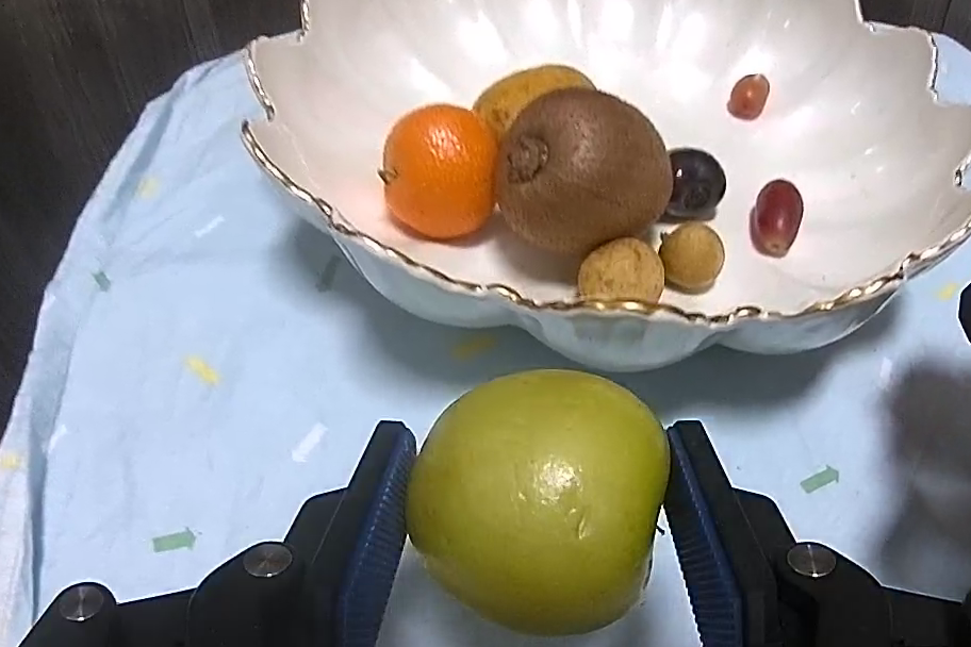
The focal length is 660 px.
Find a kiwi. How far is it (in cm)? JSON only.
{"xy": [583, 164], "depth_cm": 19.1}
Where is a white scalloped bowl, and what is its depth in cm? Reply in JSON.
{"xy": [665, 25], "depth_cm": 32.9}
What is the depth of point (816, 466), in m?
0.181
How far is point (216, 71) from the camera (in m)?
0.330
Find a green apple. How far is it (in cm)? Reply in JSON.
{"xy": [536, 485], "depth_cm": 9.1}
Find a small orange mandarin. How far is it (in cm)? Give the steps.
Location: (441, 149)
Edge pixels: (434, 238), (441, 105)
Size in the image = √((441 − 434)² + (238 − 105)²) = 133 px
True size ≈ 4.5 cm
Depth = focal length × true size / size in the image = 660 × 4.5 / 133 = 22.3 cm
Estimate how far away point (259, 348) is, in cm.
20.5
